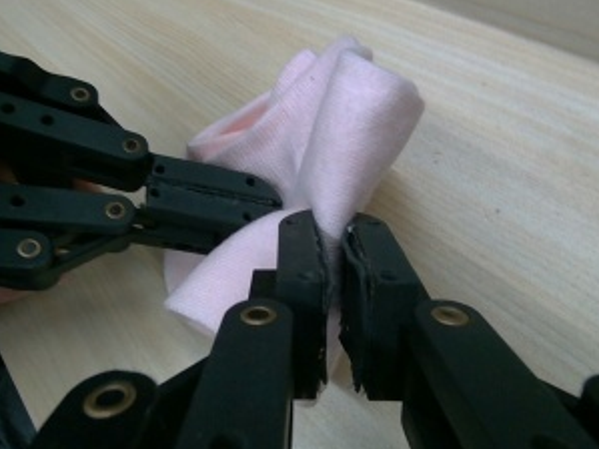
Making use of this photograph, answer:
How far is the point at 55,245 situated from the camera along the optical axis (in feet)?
0.418

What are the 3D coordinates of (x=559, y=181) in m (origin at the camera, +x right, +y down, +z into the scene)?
(0.086, -0.014, 0.144)

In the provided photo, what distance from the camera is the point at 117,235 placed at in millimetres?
132

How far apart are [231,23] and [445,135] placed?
0.131m

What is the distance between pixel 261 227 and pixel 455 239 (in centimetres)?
7.7

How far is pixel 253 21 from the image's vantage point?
0.220 m

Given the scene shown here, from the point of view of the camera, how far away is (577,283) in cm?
13.3

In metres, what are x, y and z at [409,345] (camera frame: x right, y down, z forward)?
(0.018, 0.019, 0.070)

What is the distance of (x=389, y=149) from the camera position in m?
0.093

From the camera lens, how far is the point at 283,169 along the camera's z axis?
0.152 metres

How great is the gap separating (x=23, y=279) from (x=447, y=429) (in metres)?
0.119

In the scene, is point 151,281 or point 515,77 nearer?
point 515,77

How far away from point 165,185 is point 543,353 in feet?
0.421

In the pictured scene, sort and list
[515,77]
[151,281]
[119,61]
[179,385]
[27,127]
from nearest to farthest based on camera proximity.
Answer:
[179,385]
[27,127]
[515,77]
[151,281]
[119,61]

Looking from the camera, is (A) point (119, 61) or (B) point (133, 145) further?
(A) point (119, 61)

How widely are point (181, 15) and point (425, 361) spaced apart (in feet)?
0.793

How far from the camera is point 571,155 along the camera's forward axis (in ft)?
0.475

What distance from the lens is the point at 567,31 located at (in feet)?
0.518

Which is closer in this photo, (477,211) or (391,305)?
(391,305)

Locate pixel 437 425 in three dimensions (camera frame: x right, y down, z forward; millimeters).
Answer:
(20, 29, 63)

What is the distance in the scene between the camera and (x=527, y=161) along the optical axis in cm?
15.0

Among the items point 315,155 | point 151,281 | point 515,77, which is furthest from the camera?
point 151,281

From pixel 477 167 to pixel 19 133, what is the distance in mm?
151
